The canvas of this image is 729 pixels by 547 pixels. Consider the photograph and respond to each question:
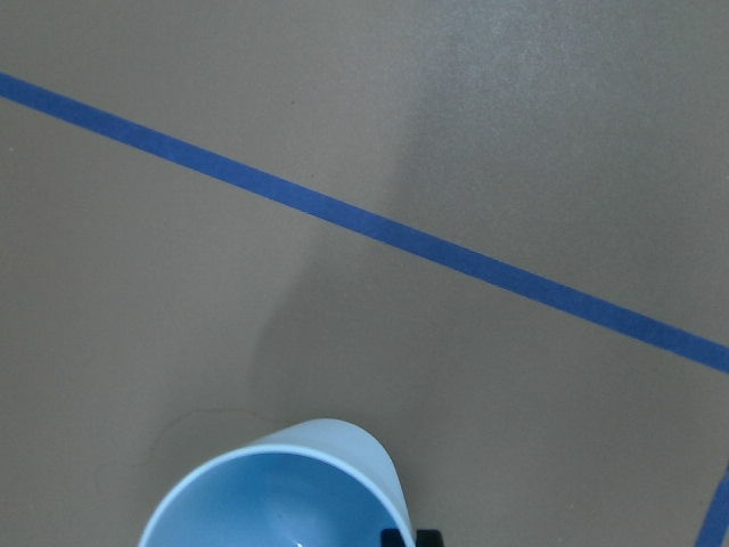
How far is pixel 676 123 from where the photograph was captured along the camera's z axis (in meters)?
0.214

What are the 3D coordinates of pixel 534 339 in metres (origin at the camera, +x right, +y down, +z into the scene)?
(0.070, 0.028, 0.217)

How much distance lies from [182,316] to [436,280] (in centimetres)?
11.0

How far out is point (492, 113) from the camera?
219 millimetres

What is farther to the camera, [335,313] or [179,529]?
[335,313]

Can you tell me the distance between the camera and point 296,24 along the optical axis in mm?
224

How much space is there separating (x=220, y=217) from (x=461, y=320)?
11.2cm

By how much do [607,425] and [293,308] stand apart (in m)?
0.139

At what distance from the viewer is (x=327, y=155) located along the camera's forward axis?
22.3 cm

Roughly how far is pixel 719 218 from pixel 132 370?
0.254 metres

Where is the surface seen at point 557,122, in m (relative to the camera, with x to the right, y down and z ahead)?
(0.080, -0.062, 0.217)

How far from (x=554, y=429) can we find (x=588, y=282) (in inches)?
2.45

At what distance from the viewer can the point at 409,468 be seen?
0.220 meters

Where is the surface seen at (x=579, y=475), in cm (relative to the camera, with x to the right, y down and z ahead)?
(8.8, 8.4, 21.5)

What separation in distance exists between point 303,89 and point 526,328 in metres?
0.138

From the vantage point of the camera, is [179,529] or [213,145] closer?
[179,529]

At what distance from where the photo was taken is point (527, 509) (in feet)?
0.711

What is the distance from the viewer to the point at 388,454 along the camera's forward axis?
220mm

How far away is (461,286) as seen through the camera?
0.719ft

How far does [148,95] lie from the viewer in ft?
0.749

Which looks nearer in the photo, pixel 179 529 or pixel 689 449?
pixel 179 529
